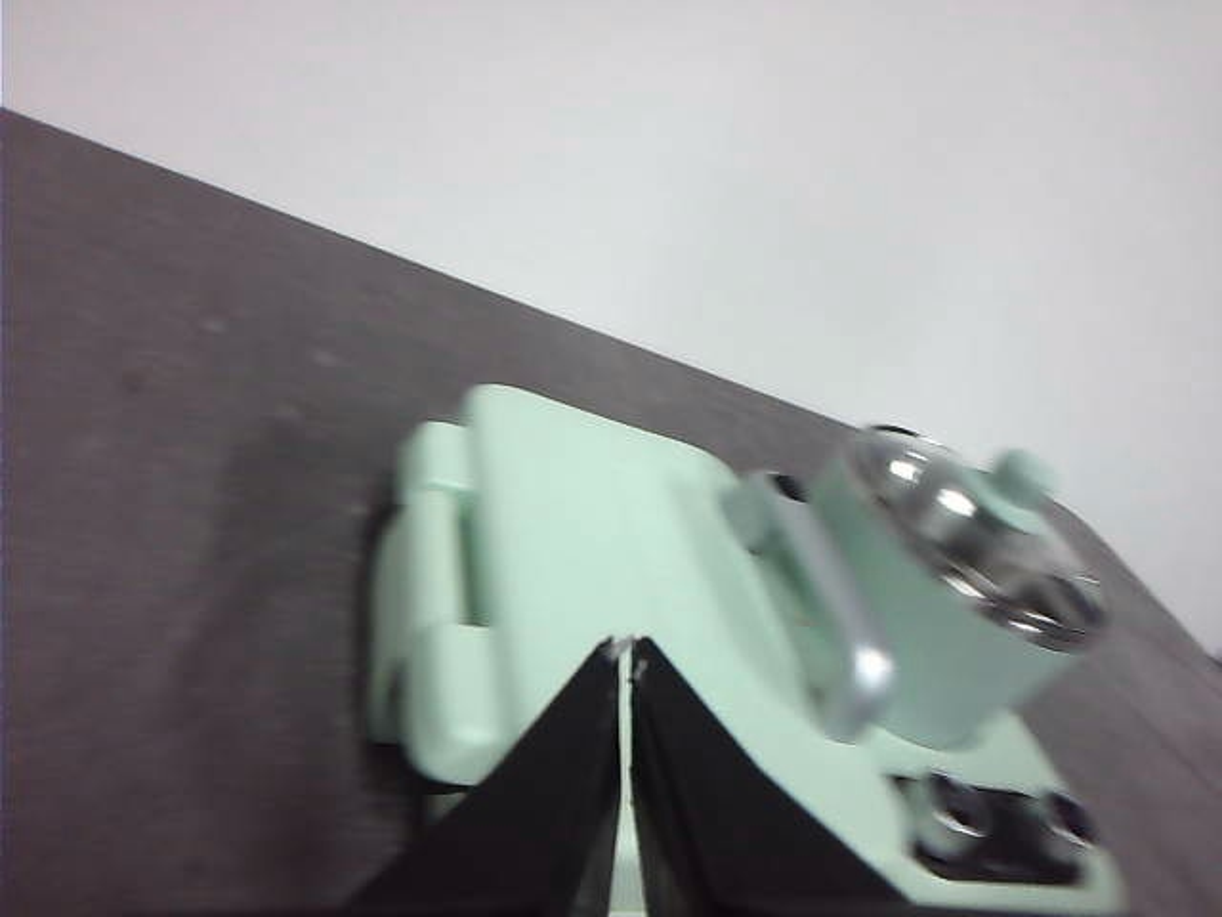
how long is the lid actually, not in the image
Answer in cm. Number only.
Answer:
14.7
